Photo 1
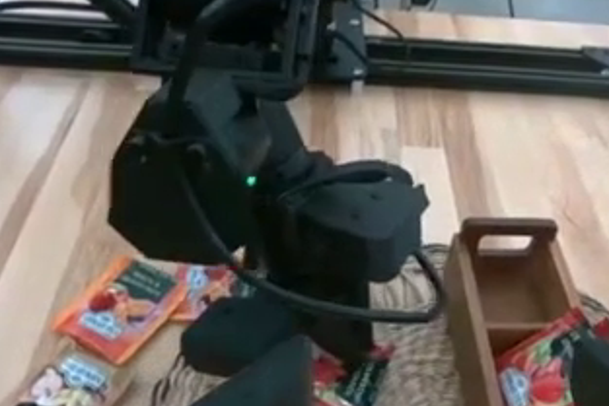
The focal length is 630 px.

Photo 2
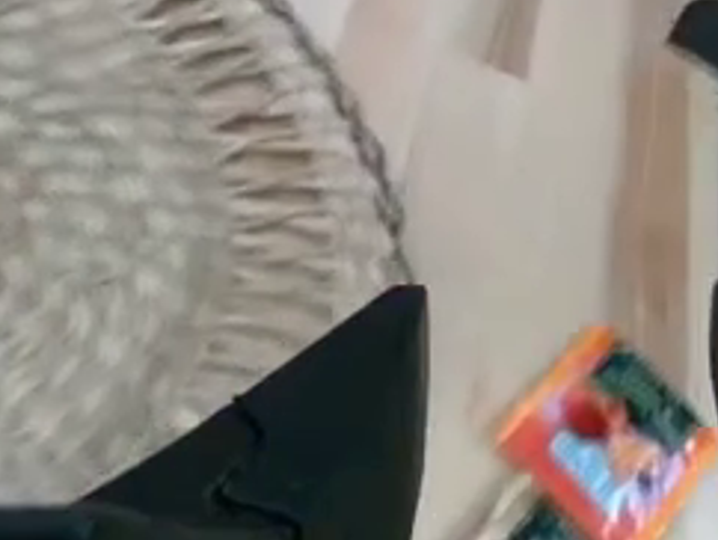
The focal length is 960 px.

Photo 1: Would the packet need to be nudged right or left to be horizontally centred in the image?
right
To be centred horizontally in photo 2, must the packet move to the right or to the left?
left
